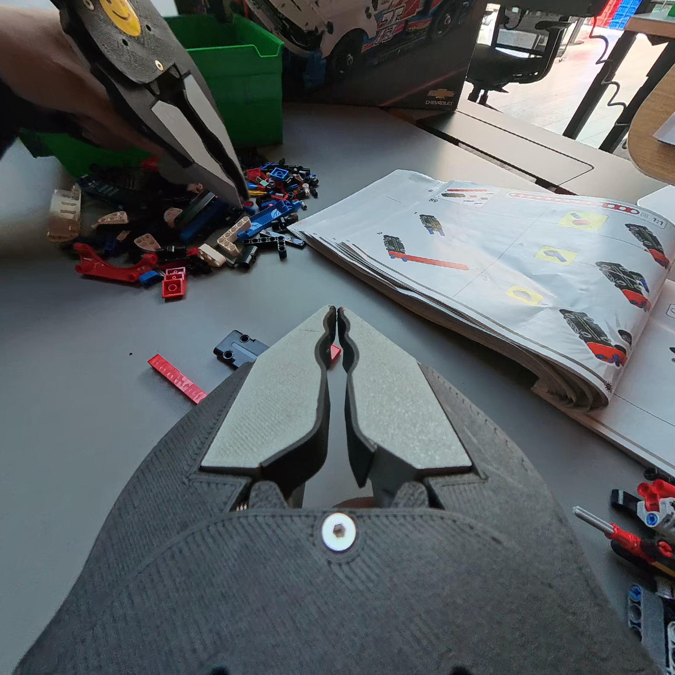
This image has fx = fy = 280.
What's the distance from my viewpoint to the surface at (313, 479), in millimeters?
157 mm
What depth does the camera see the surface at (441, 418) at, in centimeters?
7.6 cm
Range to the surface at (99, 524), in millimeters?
143 mm
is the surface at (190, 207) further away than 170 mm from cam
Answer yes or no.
Yes
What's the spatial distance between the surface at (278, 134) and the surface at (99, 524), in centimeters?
45.6 cm
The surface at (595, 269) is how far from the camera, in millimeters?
207 mm
